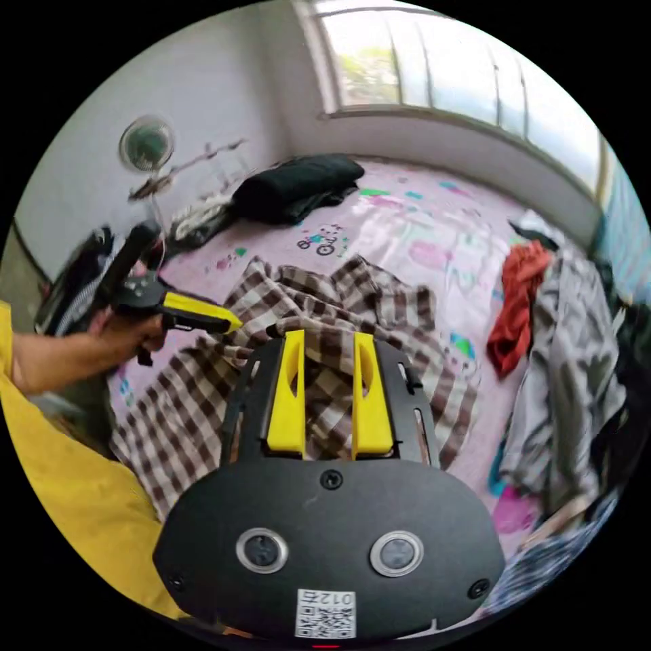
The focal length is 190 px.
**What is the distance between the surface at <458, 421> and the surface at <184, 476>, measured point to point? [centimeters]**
49.1cm

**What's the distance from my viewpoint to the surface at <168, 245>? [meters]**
0.674m

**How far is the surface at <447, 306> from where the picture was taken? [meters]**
0.376m

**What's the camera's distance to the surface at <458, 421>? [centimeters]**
23.5cm

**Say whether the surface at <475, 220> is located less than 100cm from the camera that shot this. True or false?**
True

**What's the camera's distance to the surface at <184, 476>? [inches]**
9.0in

